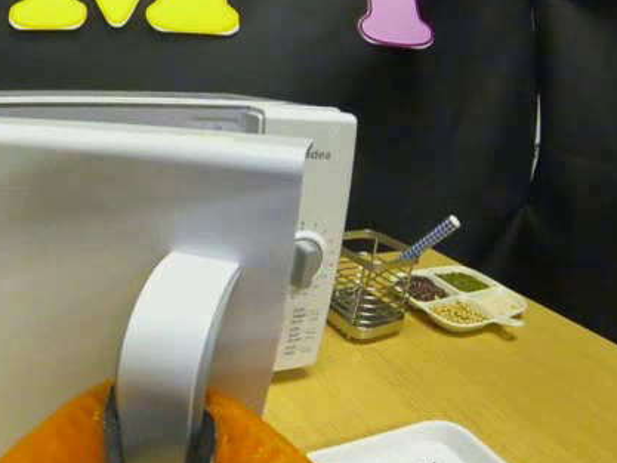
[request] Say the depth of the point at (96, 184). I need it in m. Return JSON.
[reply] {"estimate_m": 0.120}
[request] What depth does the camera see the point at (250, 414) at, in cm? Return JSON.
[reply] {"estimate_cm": 12.6}
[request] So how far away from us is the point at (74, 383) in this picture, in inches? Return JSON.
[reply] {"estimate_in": 5.6}
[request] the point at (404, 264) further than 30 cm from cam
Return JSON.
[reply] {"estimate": true}
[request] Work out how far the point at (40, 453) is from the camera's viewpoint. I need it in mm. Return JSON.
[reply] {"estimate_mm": 90}
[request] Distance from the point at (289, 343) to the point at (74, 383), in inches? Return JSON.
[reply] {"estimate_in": 9.2}
